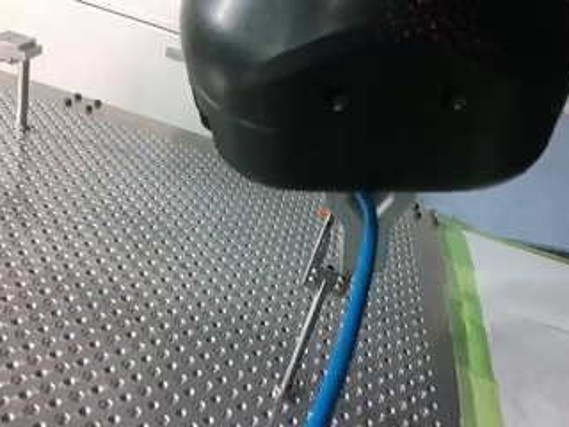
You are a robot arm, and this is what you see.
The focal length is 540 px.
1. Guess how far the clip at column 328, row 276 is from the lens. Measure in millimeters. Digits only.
373
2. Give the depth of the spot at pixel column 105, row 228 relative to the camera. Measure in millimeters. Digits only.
559
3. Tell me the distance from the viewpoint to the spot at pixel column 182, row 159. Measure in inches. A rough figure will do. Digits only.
29
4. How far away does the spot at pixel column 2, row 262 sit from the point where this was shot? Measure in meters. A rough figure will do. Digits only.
0.48
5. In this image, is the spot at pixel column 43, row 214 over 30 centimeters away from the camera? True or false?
true
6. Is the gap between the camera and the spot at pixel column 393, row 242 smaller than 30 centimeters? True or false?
false
